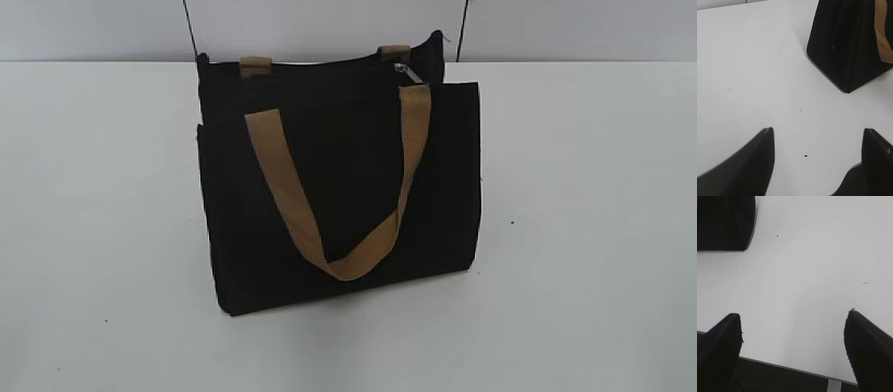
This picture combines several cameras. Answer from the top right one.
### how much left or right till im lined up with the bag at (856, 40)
Approximately 7.1 centimetres to the right.

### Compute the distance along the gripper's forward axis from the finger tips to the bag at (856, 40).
Looks like 27.5 centimetres.

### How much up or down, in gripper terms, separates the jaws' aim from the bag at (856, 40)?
The bag at (856, 40) is 1.9 centimetres up.

